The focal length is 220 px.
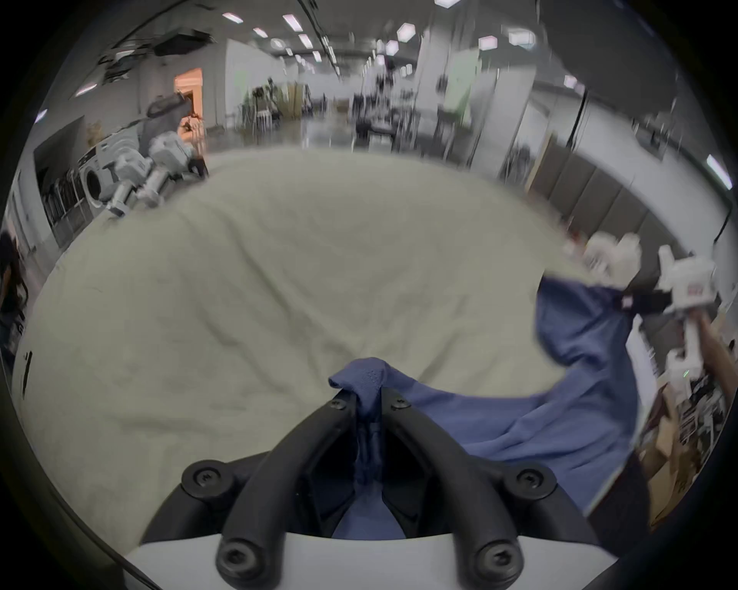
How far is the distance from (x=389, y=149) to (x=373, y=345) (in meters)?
3.39

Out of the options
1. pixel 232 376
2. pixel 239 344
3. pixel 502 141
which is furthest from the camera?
pixel 502 141

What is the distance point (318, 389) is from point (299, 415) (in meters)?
0.03

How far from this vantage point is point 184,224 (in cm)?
29.8

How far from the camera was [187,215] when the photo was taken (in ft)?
1.04

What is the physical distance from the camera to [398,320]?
0.788 ft

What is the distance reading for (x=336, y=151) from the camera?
0.71 m

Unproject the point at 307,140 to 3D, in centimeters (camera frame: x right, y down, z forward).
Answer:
(-108.8, -273.4, 309.7)

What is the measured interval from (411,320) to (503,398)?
13.5cm

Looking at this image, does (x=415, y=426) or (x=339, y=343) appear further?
(x=339, y=343)

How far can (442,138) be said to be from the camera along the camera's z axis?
3424mm

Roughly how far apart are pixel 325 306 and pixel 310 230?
151 mm

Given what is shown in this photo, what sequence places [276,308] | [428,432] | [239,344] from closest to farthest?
[428,432] → [239,344] → [276,308]

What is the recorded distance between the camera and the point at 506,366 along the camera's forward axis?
0.22 meters

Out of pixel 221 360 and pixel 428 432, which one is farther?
pixel 221 360

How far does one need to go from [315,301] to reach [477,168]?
3443mm

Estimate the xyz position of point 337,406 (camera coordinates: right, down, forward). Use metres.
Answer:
(-0.014, 0.047, 0.085)

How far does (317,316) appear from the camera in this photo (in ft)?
0.74

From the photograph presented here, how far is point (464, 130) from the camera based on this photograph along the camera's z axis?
9.219 ft

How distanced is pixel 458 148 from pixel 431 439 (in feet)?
14.26

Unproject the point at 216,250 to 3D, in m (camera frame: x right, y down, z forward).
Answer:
(-0.225, -0.066, 0.264)

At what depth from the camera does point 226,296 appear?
219 millimetres

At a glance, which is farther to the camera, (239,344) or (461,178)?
(461,178)
